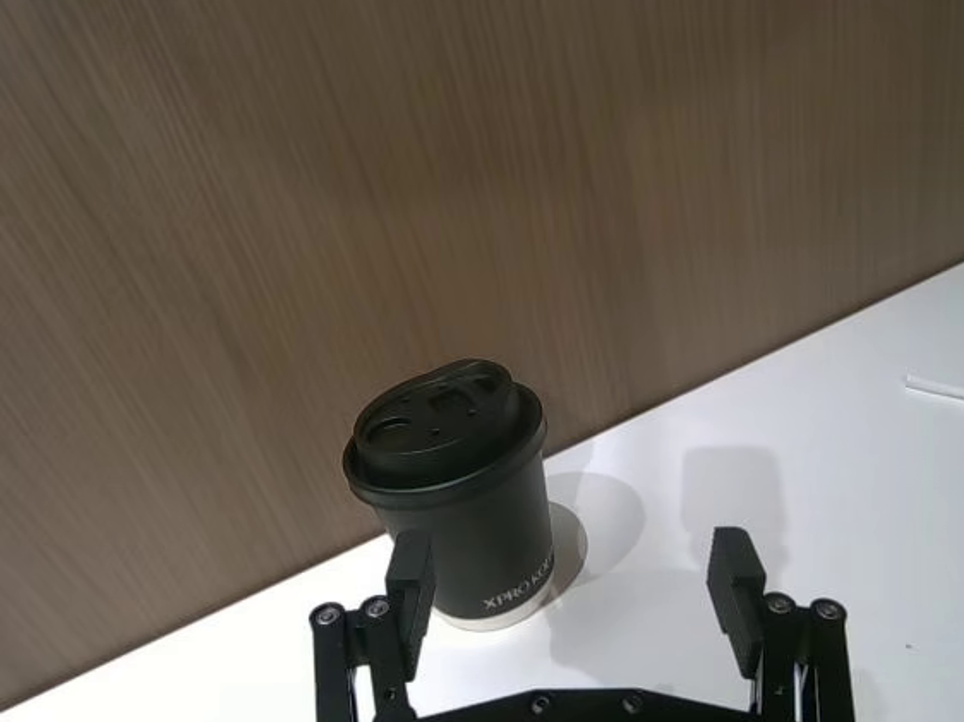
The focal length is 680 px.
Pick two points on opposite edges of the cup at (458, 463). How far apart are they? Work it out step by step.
Physical span ~ 11.5 cm
Opposite edges: (401, 384), (547, 586)
Span in the image = sqrt((547 - 401)**2 + (586 - 384)**2) = 249 px
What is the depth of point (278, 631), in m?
0.348
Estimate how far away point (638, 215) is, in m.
0.399
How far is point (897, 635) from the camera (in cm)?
26.8
